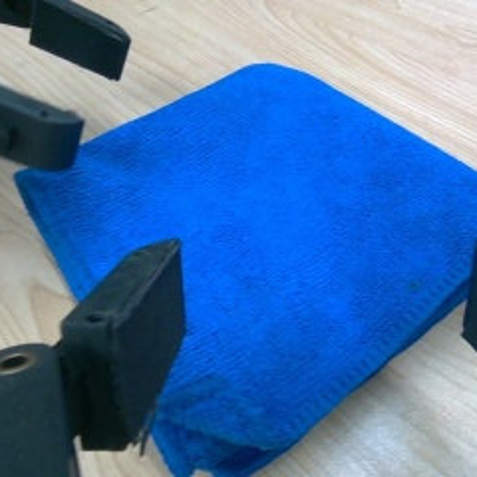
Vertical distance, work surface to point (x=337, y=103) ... 2.5 cm
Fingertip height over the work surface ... 4.9 cm
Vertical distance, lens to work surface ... 14.2 cm
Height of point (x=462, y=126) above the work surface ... 0.0 cm
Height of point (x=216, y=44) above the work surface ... 0.0 cm
